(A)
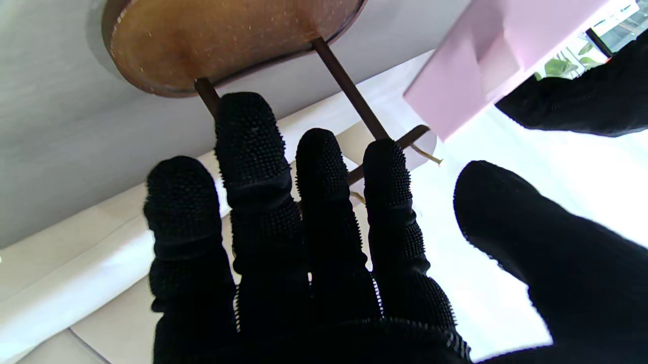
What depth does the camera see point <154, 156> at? It's about 33.8 cm away.
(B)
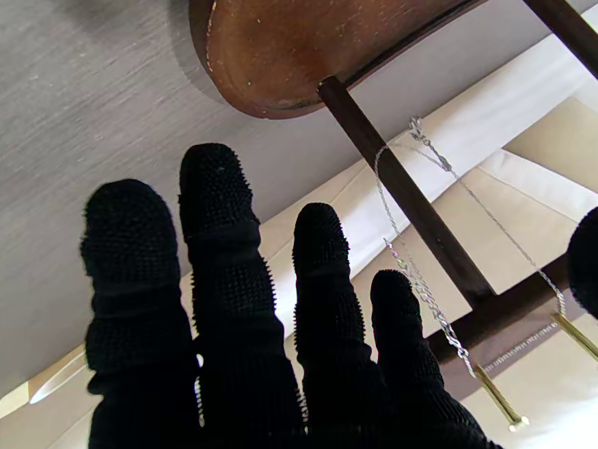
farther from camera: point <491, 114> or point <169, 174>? Point <491, 114>, by depth.
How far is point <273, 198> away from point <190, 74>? Just about 20.2 cm.
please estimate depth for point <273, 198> It's roughly 35.5 cm from the lens.
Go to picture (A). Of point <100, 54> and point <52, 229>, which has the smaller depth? Point <100, 54> sits closer.
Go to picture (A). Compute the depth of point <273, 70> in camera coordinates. About 32.3 cm.
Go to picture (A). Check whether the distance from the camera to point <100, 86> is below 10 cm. no
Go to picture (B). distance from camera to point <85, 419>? Somewhere near 36.8 cm.
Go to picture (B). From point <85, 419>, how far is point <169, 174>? I get 29.2 cm.
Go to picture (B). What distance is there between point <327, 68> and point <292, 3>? Straight line: 5.4 cm.
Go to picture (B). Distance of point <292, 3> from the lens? 14.0 cm.
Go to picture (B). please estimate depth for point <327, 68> 19.1 cm.
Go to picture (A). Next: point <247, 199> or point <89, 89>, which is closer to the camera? Closer: point <247, 199>
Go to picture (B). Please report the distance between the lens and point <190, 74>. Roughly 15.8 cm.
